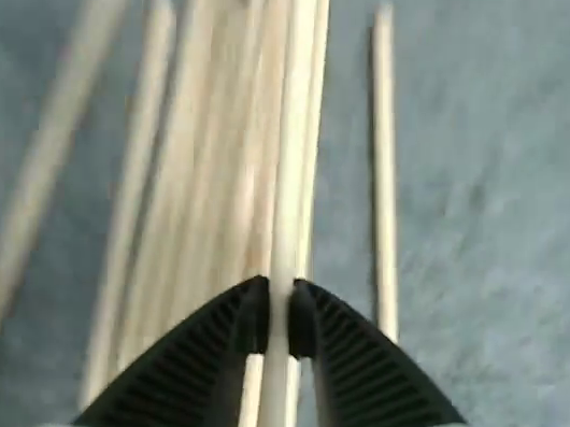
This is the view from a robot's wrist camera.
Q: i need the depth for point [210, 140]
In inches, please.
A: 7 in.
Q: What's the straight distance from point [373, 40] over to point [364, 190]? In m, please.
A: 0.05 m.
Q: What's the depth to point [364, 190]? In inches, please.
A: 6 in.
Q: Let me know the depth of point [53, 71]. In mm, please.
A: 174 mm.
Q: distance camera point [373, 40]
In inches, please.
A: 7 in.
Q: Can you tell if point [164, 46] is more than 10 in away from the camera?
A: No.
